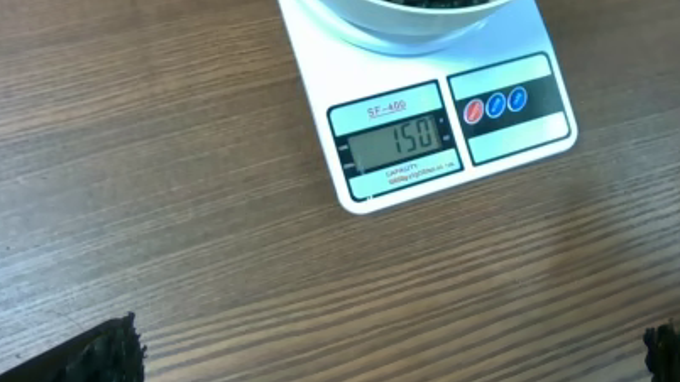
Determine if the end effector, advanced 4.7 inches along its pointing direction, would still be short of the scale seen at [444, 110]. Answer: yes
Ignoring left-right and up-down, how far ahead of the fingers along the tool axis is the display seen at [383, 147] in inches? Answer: 8.3 inches.
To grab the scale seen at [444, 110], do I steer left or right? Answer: The answer is right.
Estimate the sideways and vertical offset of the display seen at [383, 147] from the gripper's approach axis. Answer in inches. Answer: To center the display seen at [383, 147] on the tool axis, the gripper moves 0.6 inches left and 2.3 inches down.
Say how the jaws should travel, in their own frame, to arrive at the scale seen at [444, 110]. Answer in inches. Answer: The fingertips will meet the scale seen at [444, 110] after a gripper-frame move of 0.8 inches right, 1.7 inches down and 9.0 inches forward.
